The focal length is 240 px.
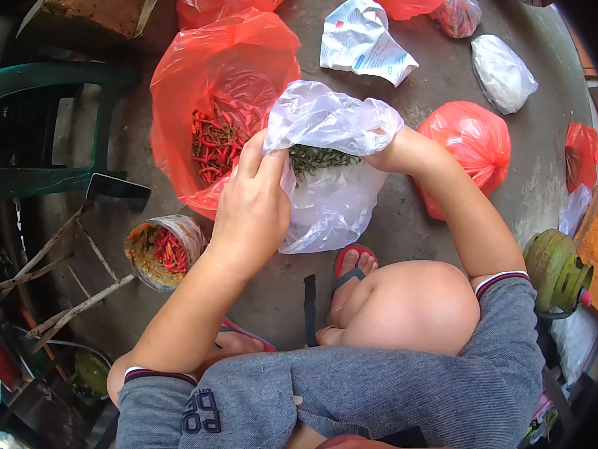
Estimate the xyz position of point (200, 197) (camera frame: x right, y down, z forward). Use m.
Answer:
(-0.125, -0.035, 0.279)

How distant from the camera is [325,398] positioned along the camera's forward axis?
0.152 meters

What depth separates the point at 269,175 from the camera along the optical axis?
0.199 metres

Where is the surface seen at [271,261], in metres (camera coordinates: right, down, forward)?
(-0.064, 0.089, 0.553)

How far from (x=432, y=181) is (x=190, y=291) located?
27.8 cm

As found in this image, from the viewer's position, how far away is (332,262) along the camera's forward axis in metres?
0.540

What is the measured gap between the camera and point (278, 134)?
0.199 meters

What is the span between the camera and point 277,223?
21.5cm

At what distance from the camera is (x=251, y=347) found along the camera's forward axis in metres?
0.541

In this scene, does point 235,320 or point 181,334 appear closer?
point 181,334

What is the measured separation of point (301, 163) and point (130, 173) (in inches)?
17.36

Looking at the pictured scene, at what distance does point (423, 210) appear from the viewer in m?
0.509

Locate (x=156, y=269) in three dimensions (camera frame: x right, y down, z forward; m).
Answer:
(-0.287, 0.091, 0.406)

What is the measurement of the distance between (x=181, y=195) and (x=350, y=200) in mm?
221

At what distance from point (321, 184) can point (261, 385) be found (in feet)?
1.041

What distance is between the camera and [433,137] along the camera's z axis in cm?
36.4

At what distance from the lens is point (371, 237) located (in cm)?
52.9

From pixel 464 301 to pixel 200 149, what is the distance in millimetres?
532

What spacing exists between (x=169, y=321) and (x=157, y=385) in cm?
7.7
